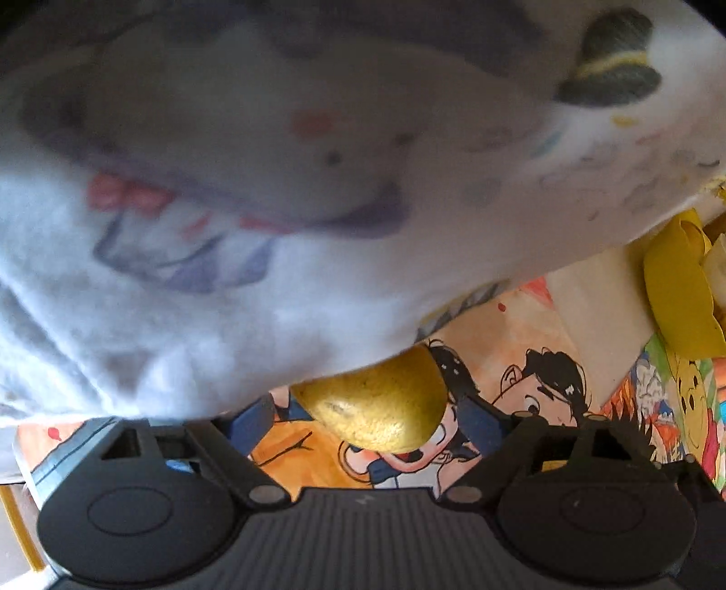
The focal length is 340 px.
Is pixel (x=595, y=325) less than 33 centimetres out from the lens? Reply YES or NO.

YES

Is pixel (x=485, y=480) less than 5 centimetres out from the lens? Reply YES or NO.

NO

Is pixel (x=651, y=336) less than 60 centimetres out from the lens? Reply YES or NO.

YES

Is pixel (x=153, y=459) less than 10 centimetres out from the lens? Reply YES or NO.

YES

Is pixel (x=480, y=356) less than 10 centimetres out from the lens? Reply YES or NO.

NO

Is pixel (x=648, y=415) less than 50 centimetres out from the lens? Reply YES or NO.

YES

